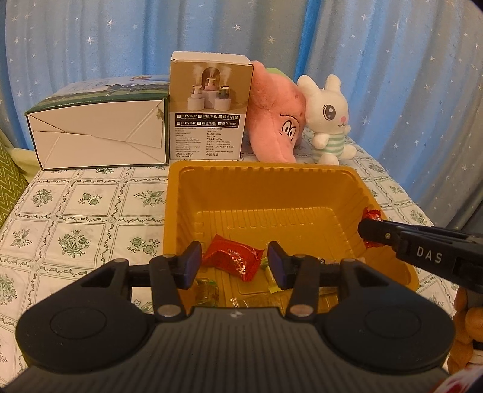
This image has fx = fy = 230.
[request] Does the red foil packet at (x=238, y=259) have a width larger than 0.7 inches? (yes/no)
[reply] Yes
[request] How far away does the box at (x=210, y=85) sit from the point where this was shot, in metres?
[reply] In this image, the depth of the box at (x=210, y=85) is roughly 0.331 metres.
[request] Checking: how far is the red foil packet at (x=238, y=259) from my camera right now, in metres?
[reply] The red foil packet at (x=238, y=259) has a depth from the camera of 0.226 metres.
